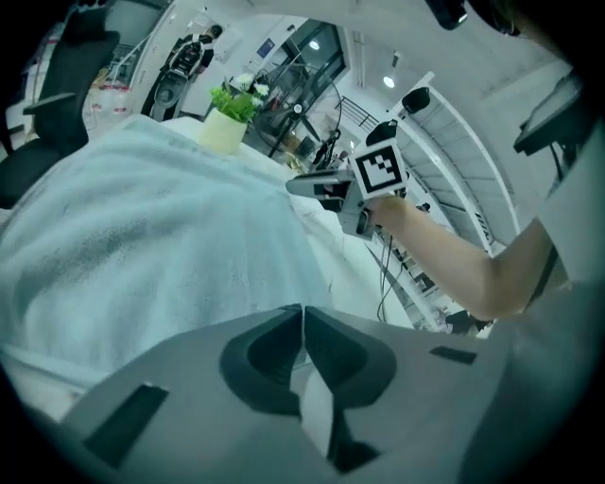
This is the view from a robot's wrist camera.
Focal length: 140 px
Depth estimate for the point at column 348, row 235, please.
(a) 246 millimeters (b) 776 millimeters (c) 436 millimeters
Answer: c
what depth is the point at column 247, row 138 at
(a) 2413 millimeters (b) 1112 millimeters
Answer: a
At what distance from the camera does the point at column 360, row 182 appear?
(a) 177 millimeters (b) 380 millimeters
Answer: a
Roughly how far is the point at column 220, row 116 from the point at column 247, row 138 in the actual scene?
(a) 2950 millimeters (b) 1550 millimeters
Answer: a
